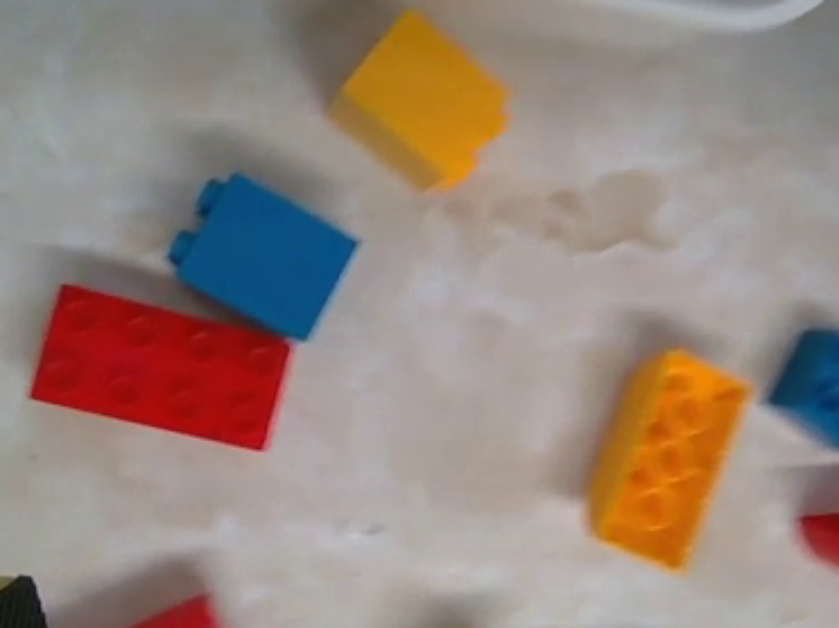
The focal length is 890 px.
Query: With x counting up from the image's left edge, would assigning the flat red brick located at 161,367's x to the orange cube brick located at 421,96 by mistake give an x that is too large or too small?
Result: too small
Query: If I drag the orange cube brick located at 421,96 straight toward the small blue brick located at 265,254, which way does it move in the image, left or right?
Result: left
